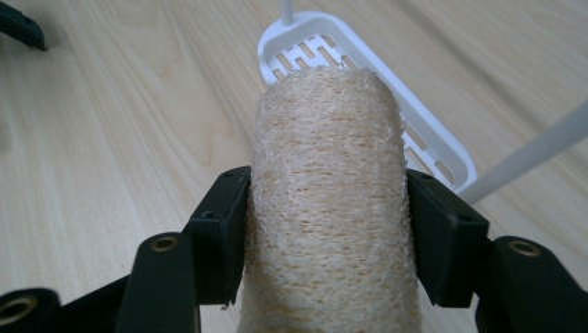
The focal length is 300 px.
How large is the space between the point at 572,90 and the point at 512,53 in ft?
0.14

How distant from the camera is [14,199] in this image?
183 mm

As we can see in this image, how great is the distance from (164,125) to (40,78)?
110 millimetres

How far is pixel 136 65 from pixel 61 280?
0.485ft

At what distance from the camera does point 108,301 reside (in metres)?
0.06

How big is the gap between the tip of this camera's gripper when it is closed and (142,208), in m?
0.12

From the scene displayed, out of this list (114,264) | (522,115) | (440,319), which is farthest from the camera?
(522,115)

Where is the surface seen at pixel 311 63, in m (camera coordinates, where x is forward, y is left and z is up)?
(0.211, -0.012, 0.072)

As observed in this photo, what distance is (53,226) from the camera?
0.572 feet

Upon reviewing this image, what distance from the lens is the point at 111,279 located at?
0.528 feet

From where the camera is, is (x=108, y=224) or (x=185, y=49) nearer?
(x=108, y=224)

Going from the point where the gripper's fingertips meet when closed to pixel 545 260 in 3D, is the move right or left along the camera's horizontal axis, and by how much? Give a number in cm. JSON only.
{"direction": "right", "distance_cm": 4.2}

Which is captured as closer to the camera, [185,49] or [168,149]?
[168,149]

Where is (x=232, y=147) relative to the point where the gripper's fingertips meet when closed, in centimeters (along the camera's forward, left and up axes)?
(7.7, 4.7, 1.8)

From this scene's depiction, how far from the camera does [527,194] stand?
16.9 centimetres

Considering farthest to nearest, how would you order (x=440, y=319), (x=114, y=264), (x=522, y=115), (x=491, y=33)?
(x=491, y=33) > (x=522, y=115) > (x=114, y=264) > (x=440, y=319)

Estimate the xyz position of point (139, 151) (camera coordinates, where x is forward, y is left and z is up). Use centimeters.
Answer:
(19.1, 9.8, 0.9)

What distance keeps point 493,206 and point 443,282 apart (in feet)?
0.41

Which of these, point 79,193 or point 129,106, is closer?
point 79,193

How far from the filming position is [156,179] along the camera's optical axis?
18.3 cm

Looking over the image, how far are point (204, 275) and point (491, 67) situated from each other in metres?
0.23

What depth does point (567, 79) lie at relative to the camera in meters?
0.20

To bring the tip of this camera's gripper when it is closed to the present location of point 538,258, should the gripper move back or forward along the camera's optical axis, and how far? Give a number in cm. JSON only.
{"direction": "back", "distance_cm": 5.1}

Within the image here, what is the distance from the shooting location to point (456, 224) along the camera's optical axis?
0.214ft

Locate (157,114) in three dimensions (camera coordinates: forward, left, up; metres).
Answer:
(0.202, 0.091, 0.035)

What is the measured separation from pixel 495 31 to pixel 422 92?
0.08m

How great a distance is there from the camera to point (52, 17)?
0.25m
